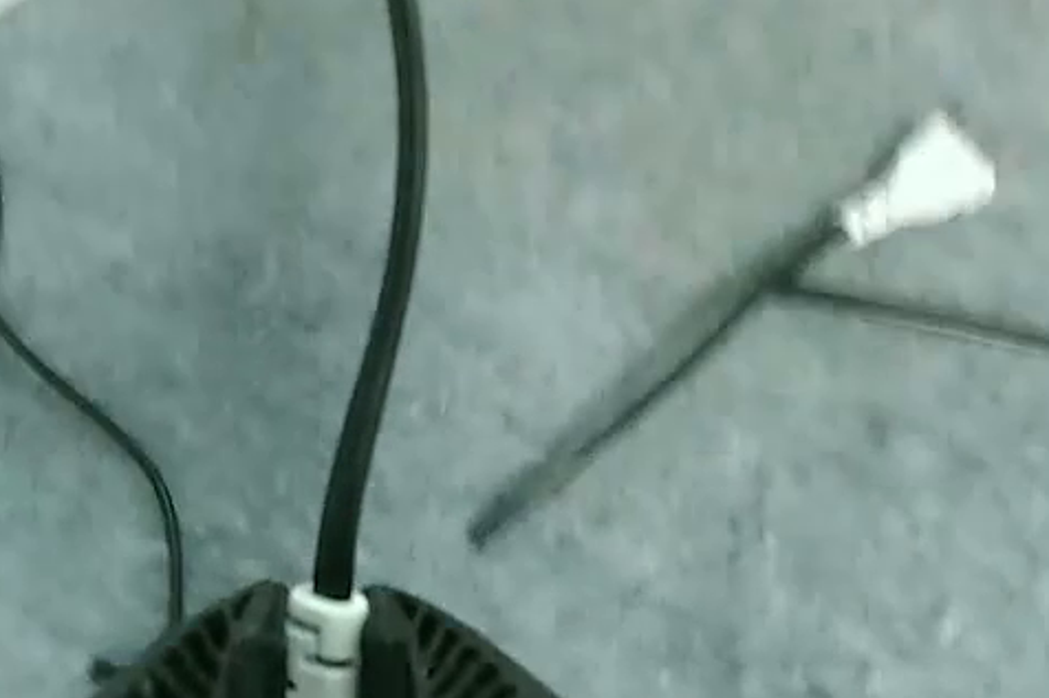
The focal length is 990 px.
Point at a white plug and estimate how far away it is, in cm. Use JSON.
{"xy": [939, 179], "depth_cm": 25.9}
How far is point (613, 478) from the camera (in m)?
0.254
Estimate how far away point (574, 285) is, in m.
0.270
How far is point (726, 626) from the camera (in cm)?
24.1
